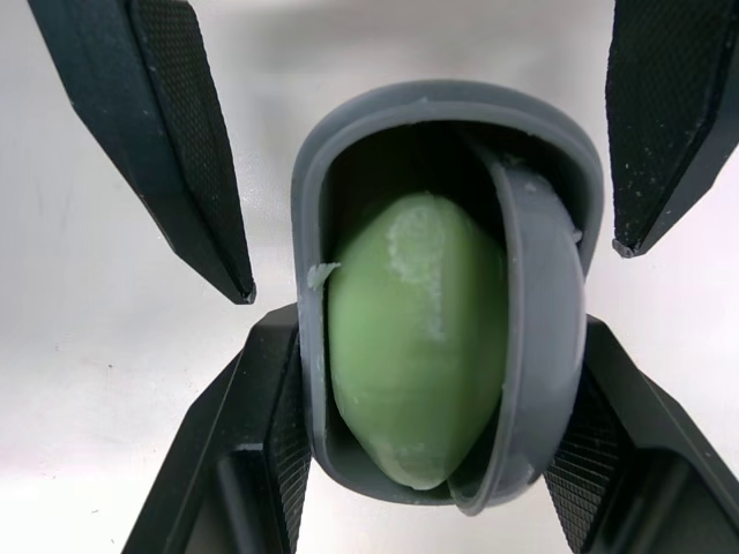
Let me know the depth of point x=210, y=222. 3 inches.
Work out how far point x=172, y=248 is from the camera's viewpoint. 3 inches.
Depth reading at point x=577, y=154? 3 inches.
